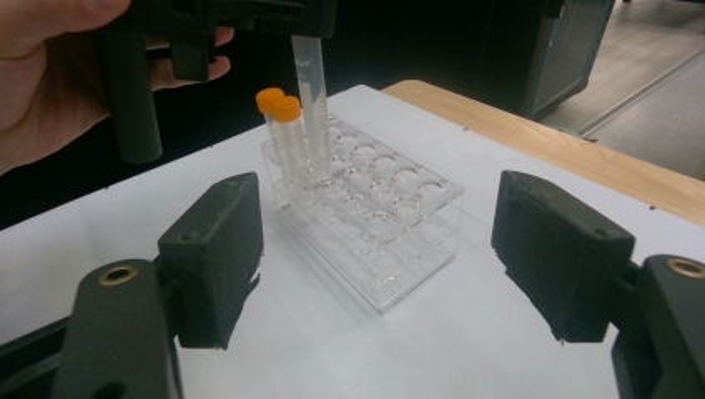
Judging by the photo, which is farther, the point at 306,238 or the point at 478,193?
the point at 478,193

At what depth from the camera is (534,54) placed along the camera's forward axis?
4.254ft

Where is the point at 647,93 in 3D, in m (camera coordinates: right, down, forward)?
(1.547, -0.552, 1.878)

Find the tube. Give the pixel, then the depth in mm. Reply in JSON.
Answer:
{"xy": [308, 82], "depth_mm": 226}

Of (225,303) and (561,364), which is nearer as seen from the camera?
(225,303)

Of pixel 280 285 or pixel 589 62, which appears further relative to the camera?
pixel 589 62

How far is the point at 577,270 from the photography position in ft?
0.241

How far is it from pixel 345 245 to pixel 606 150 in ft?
1.114

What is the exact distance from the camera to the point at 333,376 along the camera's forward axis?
22.7 centimetres

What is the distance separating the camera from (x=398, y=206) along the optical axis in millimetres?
239

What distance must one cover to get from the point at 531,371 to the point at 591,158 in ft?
0.950

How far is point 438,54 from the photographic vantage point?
138.8cm

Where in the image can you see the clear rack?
(391, 250)

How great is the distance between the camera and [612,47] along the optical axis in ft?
7.826

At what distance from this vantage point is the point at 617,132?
1.627 metres

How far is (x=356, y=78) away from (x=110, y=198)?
3.952 ft

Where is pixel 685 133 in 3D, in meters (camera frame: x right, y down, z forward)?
(1.467, -0.288, 1.579)

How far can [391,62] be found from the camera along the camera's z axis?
1.546 metres

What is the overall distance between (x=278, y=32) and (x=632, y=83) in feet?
8.029
